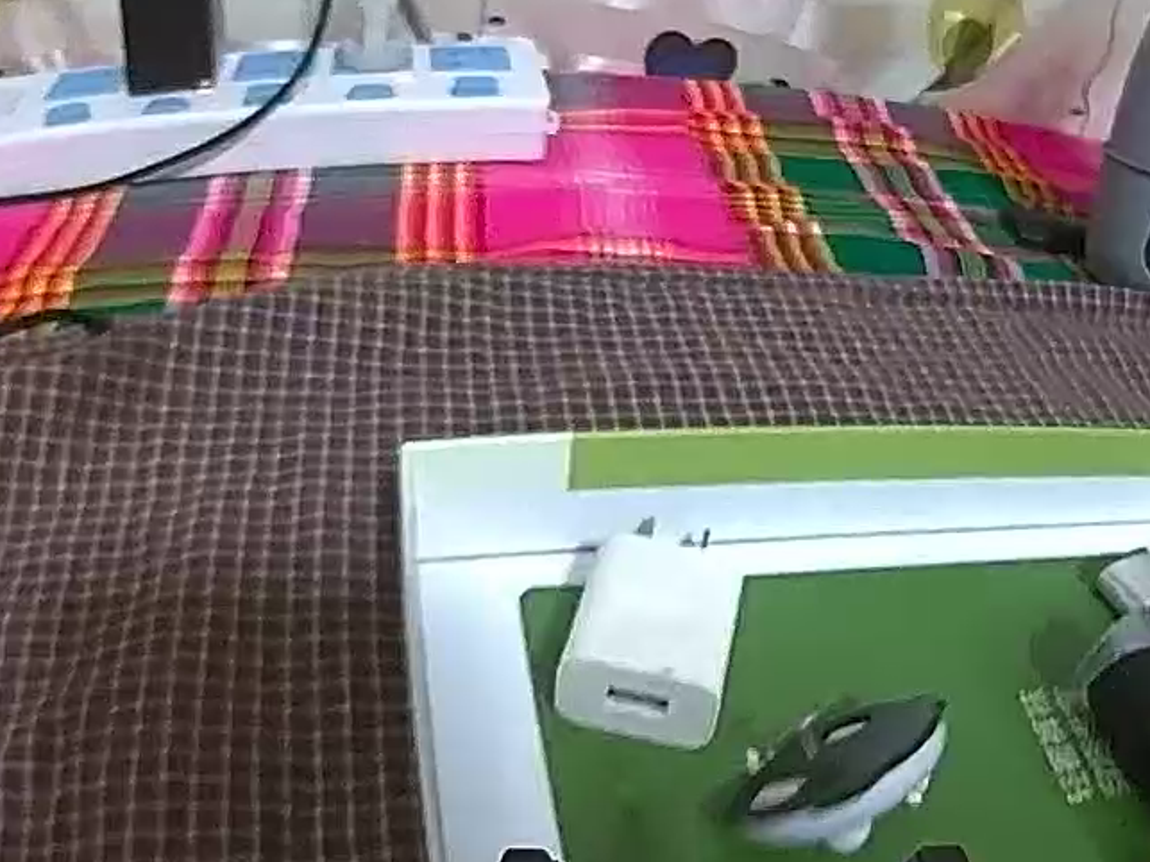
Prompt: Sorting objects by depth in ascending order, with depth measured from the camera, which comes first, the white power strip located at (x=464, y=101) or the white plug-in charger located at (x=642, y=666)?
Response: the white plug-in charger

Prompt: Which piece, right or left, would the white power strip located at (x=464, y=101) land in if the picture were sliced top to bottom at a point between the white power strip located at (x=464, y=101) and the white plug-in charger located at (x=642, y=666)?
Response: left

Prompt: Sweeping a vertical line from the image's left edge toward its right, would it reach the white power strip located at (x=464, y=101) before the white plug-in charger located at (x=642, y=666)?
Response: yes

